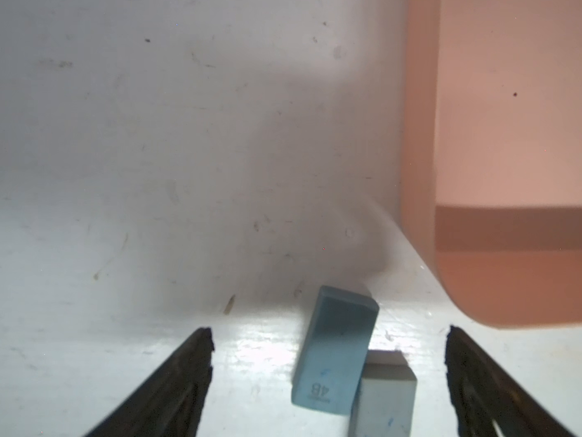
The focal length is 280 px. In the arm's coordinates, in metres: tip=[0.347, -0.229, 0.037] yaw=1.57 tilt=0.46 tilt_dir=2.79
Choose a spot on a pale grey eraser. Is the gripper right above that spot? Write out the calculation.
Pale grey eraser: at (382, 400)
Spot straight below the gripper: (320, 317)
Offset right in the image ≈ 0.026 m
Offset up in the image ≈ -0.036 m
Image right, in the arm's axes = (cos(yaw), sin(yaw)) = (cos(1.57), sin(1.57)) = (0.001, 1.000)
Image up, in the arm's axes = (-sin(yaw), cos(yaw)) = (-1.000, 0.001)
Move = offset right × image right + offset up × image up = 0.026 × (0.001, 1.000) + (-0.036) × (-1.000, 0.001) = (0.036, 0.026) m
Target = tip + move = (0.347, -0.229) + (0.036, 0.026) = (0.383, -0.203) m
Length of the move = √(0.036² + 0.026²) = 0.044 m
Lined up (within 0.02 m)? 0.044 ≥ 0.02, so no
